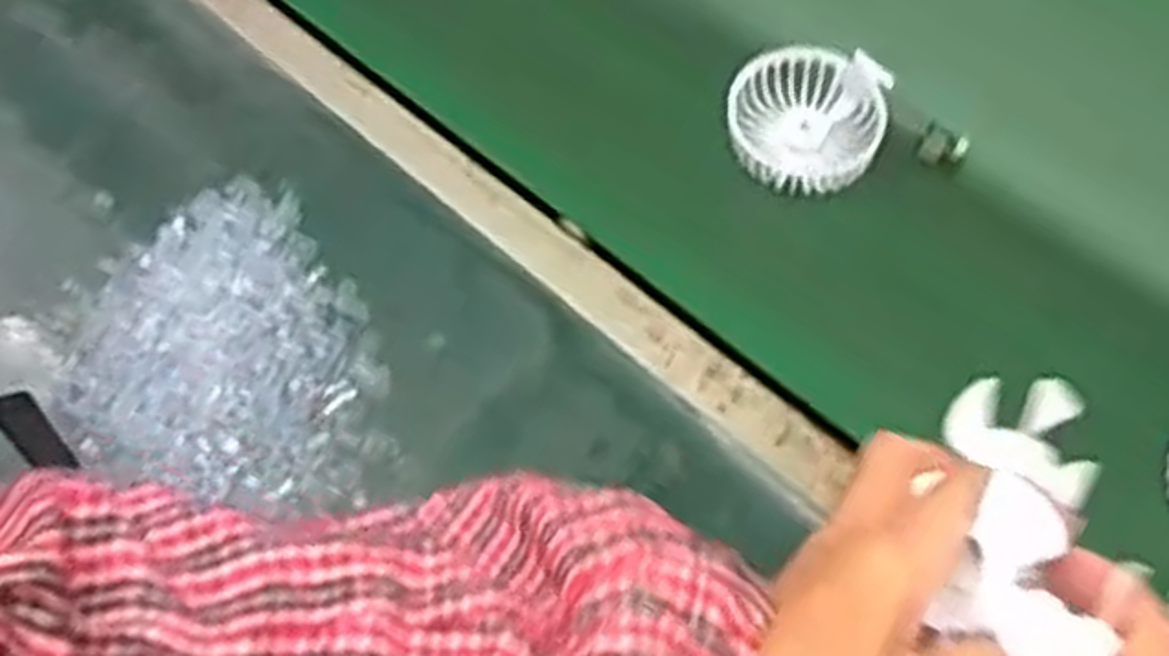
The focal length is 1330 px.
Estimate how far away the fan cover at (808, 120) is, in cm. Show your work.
Edge pixels: (724, 120), (889, 120)
Physical size ≈ 9.9 cm
Size in the image = 889 - 724 = 165 px
Distance from the camera = focal length · physical size / size in the image = 1330 · 9.9 / 165 = 79.8 cm
